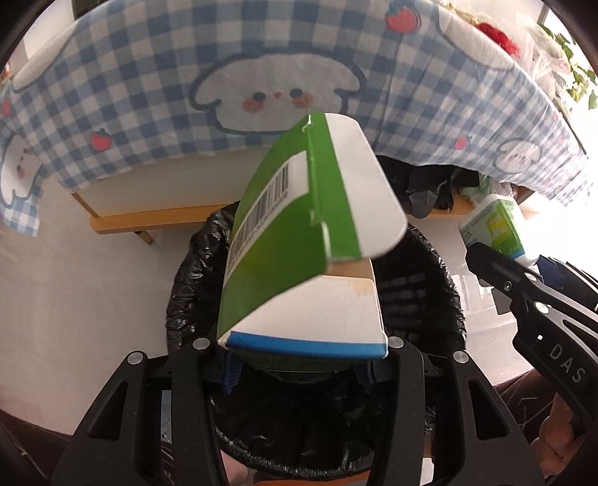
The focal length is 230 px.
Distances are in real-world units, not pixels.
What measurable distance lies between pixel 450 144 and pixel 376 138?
0.092 meters

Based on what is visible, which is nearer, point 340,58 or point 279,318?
point 279,318

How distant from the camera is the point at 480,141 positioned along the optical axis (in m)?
0.183

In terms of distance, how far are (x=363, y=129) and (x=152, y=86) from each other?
180 millimetres

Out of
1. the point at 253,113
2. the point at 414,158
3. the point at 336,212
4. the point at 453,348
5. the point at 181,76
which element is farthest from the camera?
the point at 414,158

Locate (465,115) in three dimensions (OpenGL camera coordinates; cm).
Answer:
(16.4, 12.7, -15.2)

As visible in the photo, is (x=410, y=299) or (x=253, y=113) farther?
(x=410, y=299)

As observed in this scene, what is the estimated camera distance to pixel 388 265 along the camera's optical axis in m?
0.272

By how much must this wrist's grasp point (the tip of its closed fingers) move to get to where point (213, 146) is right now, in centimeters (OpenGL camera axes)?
(-7.4, 12.4, -5.3)

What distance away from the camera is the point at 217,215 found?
19.6cm

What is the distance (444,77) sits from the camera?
0.389 ft

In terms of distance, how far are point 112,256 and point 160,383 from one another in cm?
56.1

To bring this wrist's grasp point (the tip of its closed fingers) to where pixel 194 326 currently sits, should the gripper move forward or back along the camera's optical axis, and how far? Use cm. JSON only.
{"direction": "forward", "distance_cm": 5.1}

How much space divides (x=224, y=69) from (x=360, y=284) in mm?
155

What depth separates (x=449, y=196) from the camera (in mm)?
352

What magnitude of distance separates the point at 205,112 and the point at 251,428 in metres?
0.283

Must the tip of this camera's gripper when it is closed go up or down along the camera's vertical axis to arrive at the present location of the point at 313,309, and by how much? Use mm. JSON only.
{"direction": "up", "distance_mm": 18}

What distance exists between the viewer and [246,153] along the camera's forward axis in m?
0.234

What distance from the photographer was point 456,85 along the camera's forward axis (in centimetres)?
12.3

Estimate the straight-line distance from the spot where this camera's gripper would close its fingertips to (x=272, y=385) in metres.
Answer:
0.268

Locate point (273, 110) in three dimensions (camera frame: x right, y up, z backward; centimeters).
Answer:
(-1.8, 10.5, -15.7)

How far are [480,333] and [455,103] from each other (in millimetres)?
616

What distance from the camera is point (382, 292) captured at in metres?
0.304

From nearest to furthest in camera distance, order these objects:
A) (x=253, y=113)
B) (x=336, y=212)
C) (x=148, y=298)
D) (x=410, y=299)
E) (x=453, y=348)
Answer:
(x=336, y=212)
(x=253, y=113)
(x=453, y=348)
(x=410, y=299)
(x=148, y=298)

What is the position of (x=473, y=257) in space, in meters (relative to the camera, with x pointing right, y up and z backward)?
(0.105, -0.007, -0.108)

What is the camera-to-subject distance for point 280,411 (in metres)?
0.234

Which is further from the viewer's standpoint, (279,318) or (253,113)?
(253,113)
